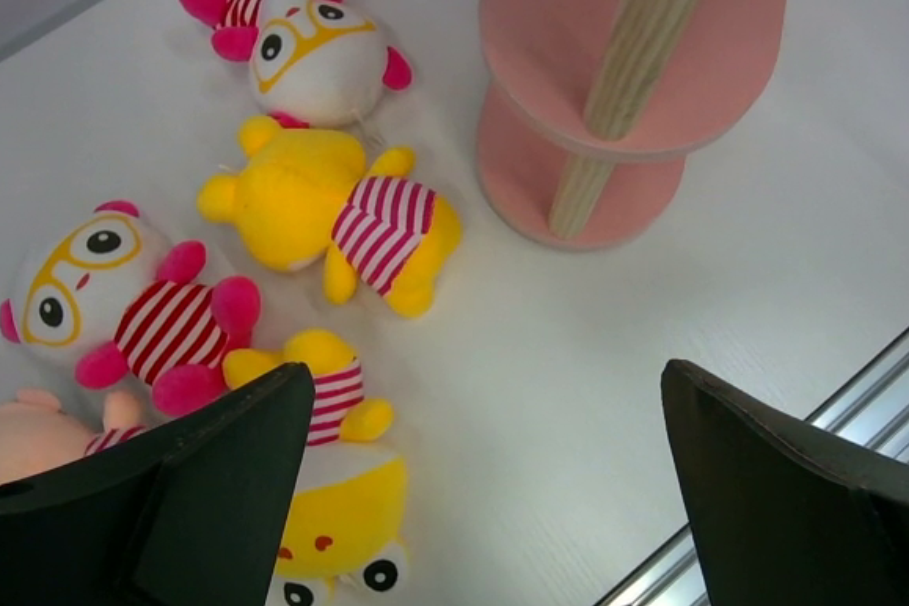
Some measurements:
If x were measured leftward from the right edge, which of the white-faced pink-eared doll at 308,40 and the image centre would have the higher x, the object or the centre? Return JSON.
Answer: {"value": "the object"}
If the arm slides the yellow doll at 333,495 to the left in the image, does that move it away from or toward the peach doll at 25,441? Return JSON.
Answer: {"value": "toward"}
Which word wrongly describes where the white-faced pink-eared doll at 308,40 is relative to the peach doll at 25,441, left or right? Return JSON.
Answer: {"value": "left"}
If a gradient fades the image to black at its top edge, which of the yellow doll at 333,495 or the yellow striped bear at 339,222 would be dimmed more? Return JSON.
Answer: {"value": "the yellow striped bear"}
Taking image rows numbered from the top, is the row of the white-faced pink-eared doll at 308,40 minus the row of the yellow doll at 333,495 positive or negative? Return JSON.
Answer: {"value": "negative"}
